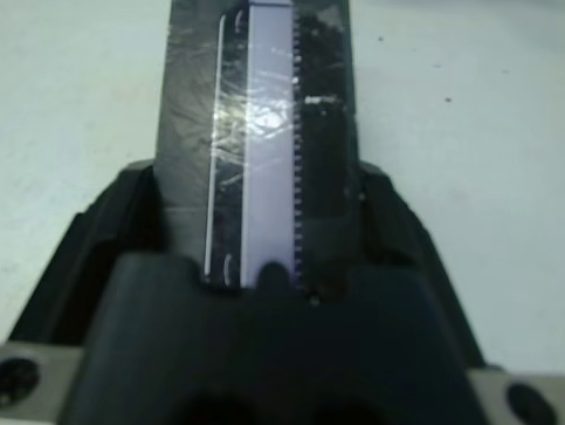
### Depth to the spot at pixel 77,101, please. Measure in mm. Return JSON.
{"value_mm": 116}

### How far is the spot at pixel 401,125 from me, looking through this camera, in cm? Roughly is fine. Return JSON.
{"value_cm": 14}

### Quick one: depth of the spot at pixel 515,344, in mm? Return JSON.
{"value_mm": 111}

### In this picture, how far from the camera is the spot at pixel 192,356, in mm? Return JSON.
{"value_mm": 45}

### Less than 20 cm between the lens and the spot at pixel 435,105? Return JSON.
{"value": true}

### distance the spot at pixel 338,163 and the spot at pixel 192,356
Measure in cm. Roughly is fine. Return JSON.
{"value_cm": 6}

